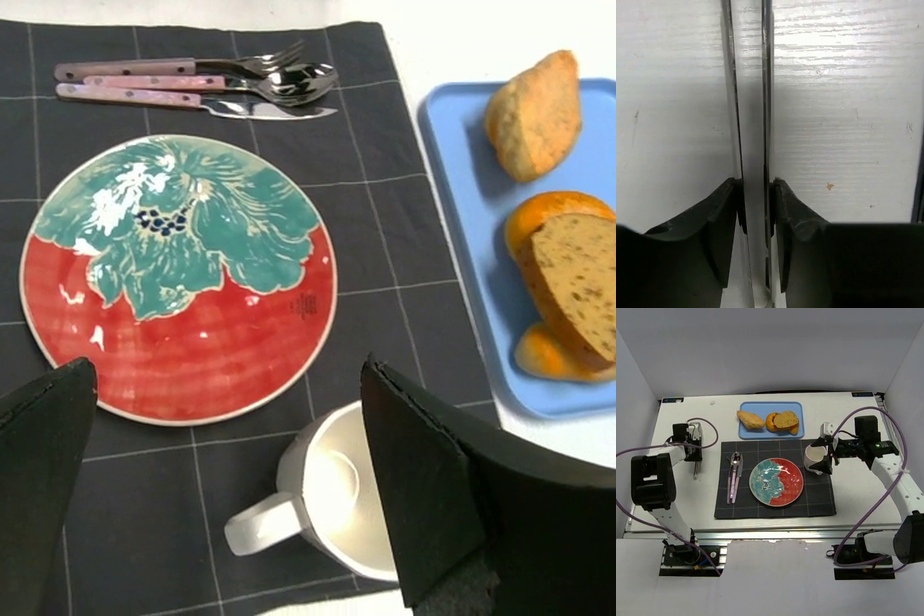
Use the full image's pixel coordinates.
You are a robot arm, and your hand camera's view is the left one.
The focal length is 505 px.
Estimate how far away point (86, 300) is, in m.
0.347
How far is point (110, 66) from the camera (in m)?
0.417
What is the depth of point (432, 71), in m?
0.472
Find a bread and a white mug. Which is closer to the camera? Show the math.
Bread: pixel (535, 114), depth: about 40.0 cm
White mug: pixel (347, 501), depth: about 32.6 cm
Comparison: 32.6 < 40.0
Closer: white mug
